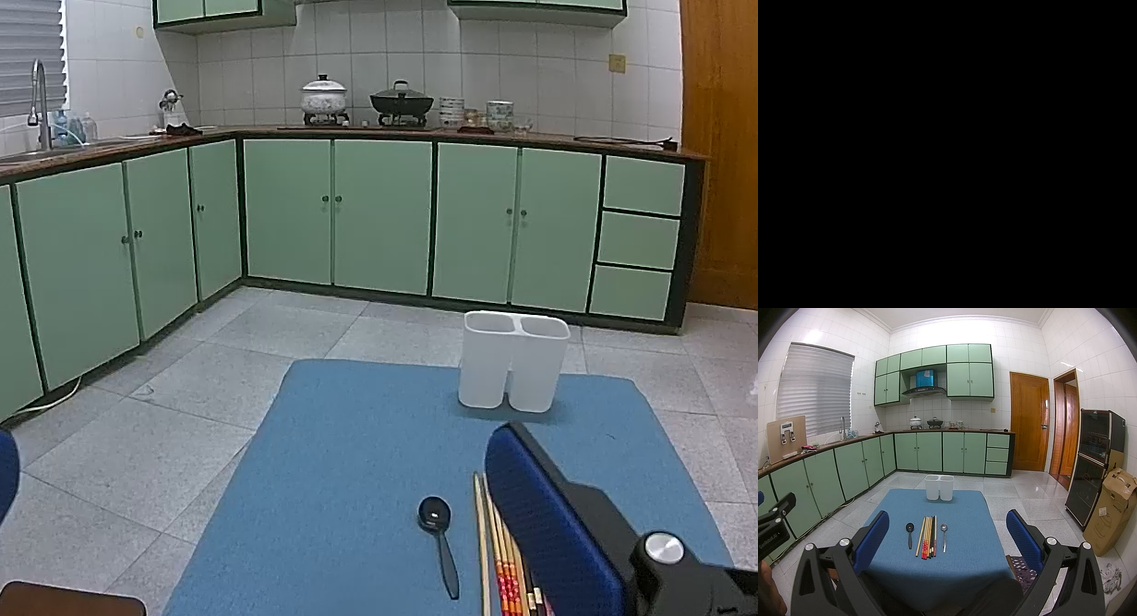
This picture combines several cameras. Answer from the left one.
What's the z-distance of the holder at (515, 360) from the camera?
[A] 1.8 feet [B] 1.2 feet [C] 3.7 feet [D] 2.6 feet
D
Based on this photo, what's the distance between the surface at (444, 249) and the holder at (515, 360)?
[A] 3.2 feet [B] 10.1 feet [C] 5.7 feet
C
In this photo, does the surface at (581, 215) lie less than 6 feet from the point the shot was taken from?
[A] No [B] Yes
A
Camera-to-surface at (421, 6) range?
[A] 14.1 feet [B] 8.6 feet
B
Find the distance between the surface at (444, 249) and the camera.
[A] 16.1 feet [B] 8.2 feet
B
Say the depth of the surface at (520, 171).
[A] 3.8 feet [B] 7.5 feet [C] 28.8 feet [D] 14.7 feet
B
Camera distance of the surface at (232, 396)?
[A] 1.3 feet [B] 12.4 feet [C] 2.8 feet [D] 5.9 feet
D
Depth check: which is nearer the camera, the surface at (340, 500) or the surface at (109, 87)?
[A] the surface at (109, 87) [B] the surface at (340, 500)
B
